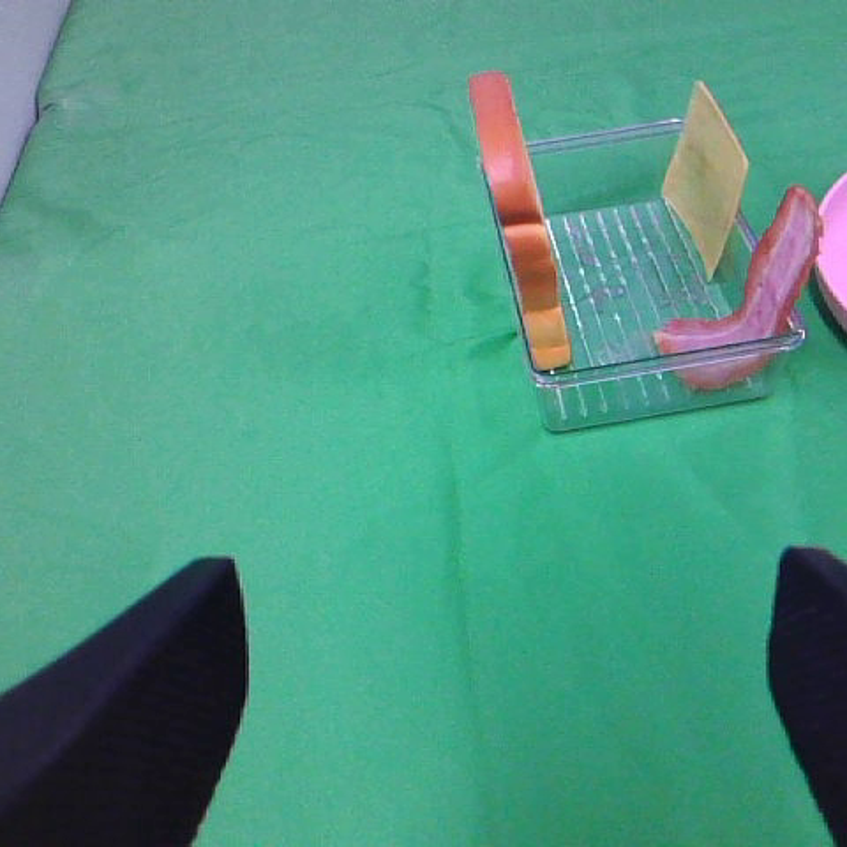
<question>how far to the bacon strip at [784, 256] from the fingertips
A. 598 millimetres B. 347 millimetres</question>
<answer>B</answer>
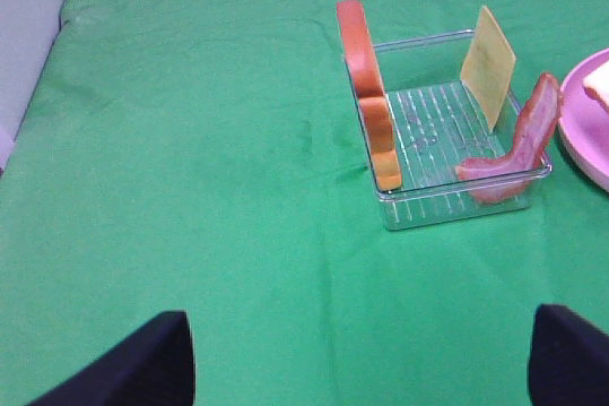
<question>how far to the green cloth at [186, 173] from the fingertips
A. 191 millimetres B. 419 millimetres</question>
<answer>B</answer>
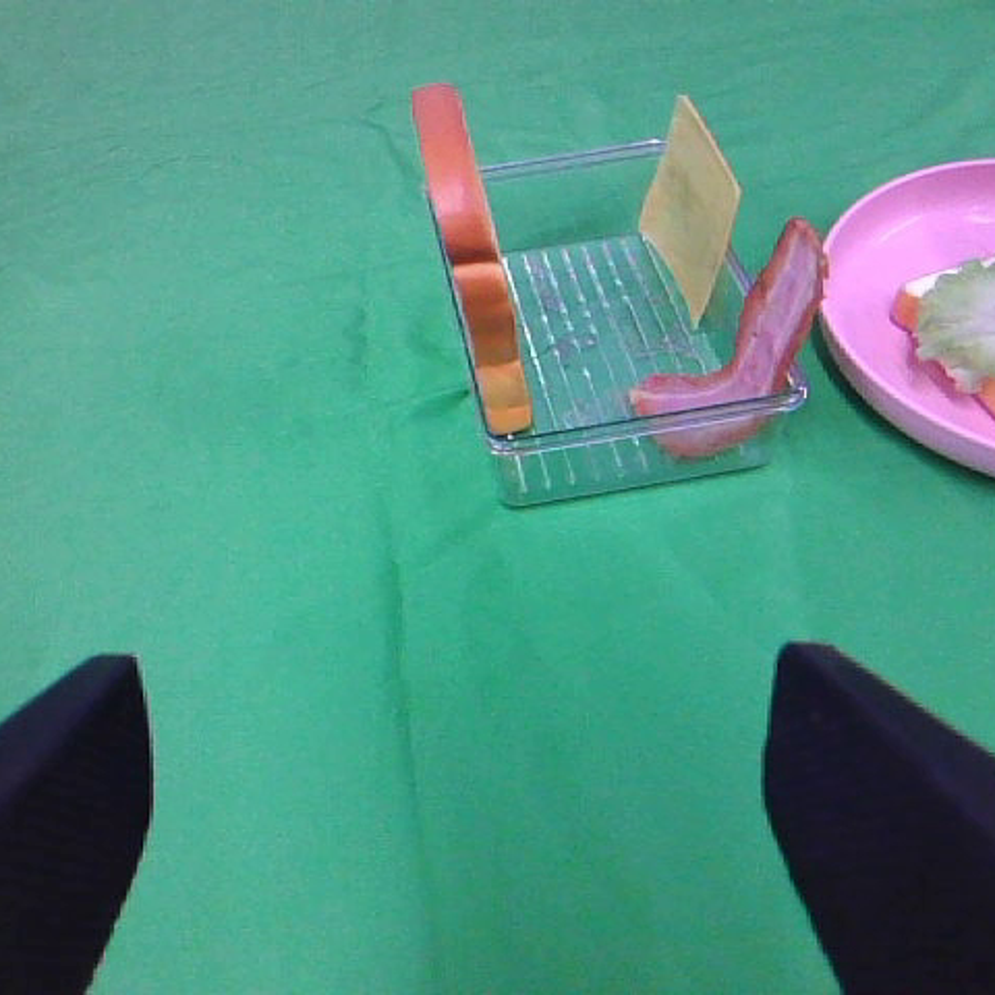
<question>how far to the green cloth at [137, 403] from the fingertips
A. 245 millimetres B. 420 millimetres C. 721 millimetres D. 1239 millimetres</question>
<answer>B</answer>
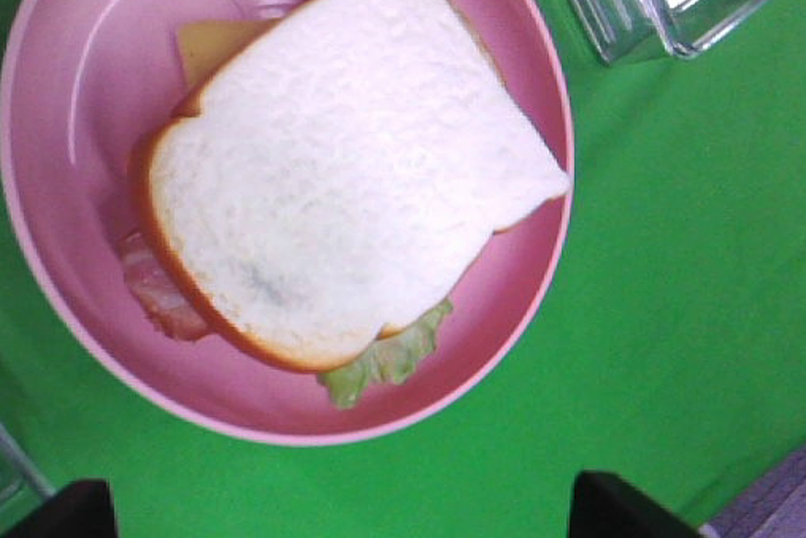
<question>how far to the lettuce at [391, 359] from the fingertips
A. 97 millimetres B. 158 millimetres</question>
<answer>B</answer>
